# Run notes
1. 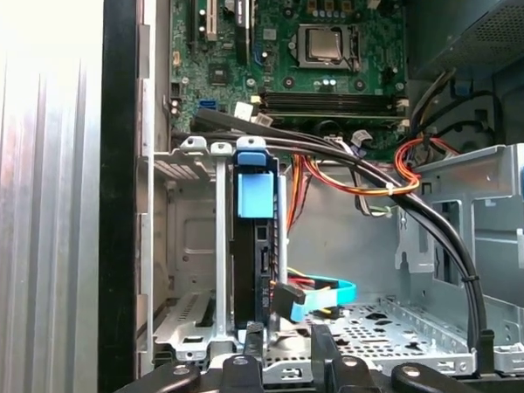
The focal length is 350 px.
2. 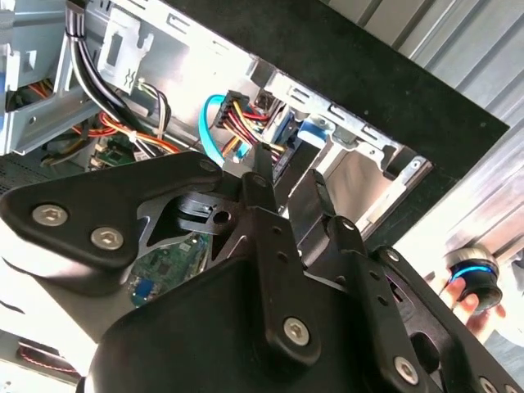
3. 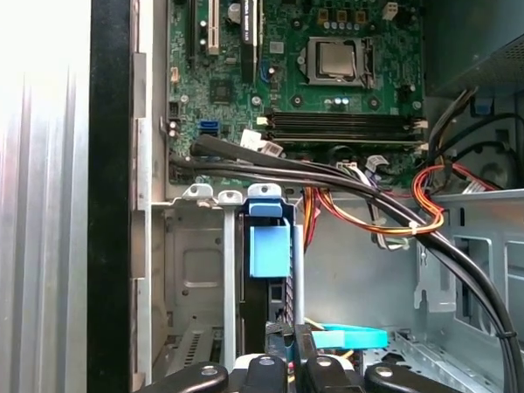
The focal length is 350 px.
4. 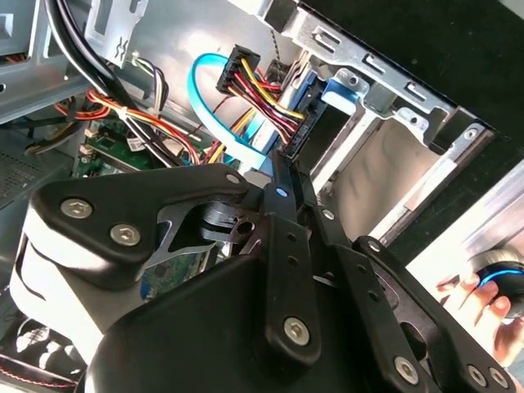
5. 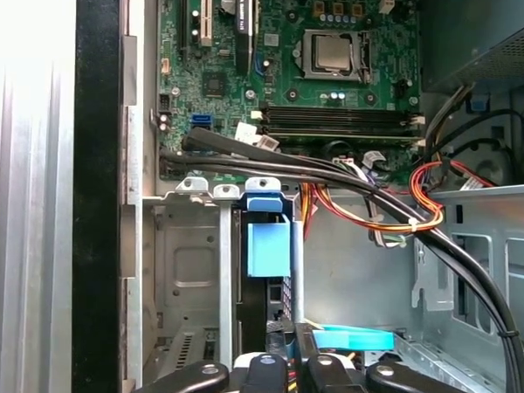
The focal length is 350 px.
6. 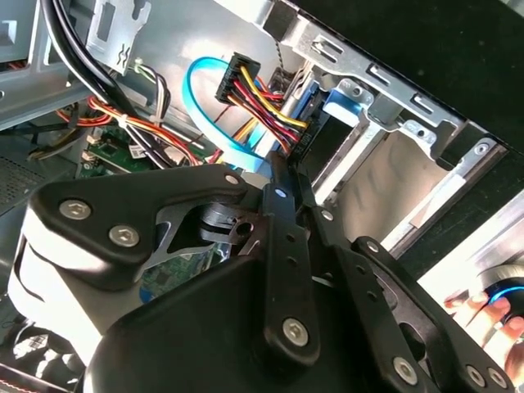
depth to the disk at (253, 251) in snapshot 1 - 20.8 cm
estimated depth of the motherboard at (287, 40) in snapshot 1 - 35.8 cm
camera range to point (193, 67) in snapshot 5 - 30.8 cm
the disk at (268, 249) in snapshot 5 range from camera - 16.7 cm
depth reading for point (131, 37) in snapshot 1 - 18.9 cm
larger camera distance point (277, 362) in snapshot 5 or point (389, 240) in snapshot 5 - Point (389, 240) in snapshot 5
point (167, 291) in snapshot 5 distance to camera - 30.9 cm
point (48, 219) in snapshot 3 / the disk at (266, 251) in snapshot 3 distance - 24.8 cm
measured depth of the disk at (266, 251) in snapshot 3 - 17.7 cm
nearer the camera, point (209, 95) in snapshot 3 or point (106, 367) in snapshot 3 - Point (106, 367) in snapshot 3
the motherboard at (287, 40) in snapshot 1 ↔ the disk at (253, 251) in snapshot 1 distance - 24.7 cm
